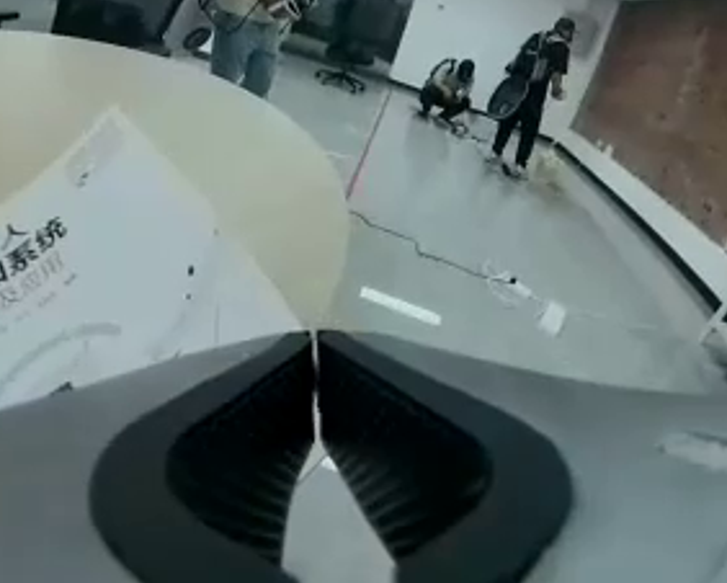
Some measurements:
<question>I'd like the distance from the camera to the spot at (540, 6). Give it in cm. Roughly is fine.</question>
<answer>416</answer>
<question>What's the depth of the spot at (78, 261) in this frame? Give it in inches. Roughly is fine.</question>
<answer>9</answer>
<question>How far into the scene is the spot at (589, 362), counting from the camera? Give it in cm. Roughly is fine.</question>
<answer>173</answer>
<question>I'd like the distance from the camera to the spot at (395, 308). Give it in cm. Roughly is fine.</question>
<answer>157</answer>
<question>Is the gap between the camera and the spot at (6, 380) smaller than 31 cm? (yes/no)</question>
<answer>Yes</answer>
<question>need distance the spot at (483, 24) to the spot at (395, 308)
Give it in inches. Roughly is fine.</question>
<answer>186</answer>
